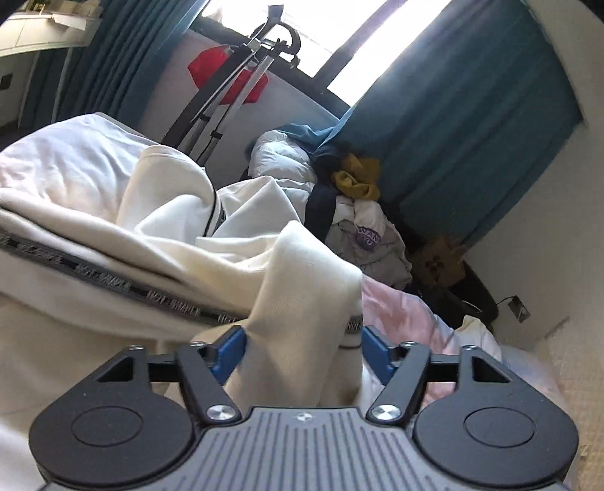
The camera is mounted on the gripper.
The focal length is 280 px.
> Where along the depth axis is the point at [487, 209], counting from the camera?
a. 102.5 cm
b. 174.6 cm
b. 174.6 cm
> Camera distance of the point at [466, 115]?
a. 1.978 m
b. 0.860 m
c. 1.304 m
c. 1.304 m
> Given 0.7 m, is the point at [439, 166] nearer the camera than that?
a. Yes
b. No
b. No
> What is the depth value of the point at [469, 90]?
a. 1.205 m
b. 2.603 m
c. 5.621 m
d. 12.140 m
a. 1.205 m
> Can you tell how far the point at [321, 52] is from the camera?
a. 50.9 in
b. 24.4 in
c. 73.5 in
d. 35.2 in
a. 50.9 in
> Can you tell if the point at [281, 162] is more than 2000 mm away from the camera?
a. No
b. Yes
a. No
